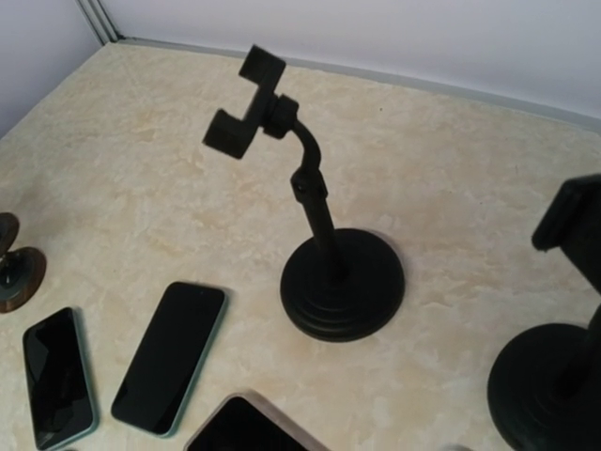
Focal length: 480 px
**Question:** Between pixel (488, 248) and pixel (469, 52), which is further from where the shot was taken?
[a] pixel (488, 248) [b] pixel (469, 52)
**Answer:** b

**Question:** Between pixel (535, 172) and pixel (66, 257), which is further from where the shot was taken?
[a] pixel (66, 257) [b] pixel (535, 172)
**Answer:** a

